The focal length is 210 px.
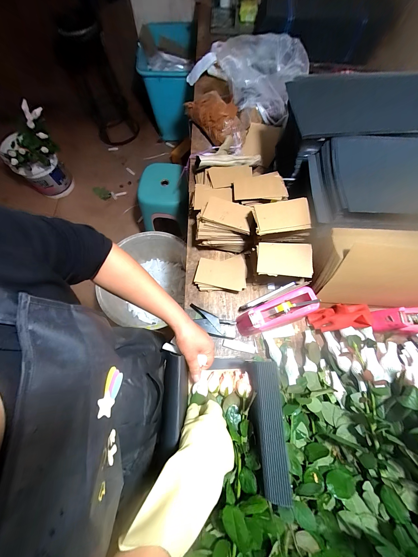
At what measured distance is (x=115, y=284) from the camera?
0.393 meters

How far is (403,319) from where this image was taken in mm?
529

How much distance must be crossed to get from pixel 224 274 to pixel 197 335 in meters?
0.251

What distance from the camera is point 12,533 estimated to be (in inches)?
5.71

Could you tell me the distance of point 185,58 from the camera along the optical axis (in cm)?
162.9

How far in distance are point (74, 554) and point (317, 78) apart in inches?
38.88

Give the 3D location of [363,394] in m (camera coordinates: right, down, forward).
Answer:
(0.342, 0.255, 0.463)

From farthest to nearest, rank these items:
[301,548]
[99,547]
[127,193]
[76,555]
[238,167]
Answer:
[127,193]
[238,167]
[301,548]
[99,547]
[76,555]

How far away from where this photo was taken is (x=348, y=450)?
0.470 metres

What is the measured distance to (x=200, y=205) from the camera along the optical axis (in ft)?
2.117

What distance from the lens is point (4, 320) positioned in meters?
0.181

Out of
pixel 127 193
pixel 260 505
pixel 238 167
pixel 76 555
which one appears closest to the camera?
pixel 76 555

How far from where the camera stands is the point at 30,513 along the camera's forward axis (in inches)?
6.06

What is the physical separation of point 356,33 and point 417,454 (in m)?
1.495

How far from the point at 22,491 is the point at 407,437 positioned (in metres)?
0.579

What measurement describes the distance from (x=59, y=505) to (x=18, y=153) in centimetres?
194.1

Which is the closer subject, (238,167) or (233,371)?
(233,371)

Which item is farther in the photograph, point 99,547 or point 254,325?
point 254,325

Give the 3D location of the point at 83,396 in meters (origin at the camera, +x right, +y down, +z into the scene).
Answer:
(-0.121, 0.113, 0.202)

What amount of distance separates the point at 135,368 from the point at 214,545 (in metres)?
0.338

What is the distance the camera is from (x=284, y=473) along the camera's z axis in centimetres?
33.7

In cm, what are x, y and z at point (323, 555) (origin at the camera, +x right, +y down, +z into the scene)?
(22.5, 54.5, 41.3)
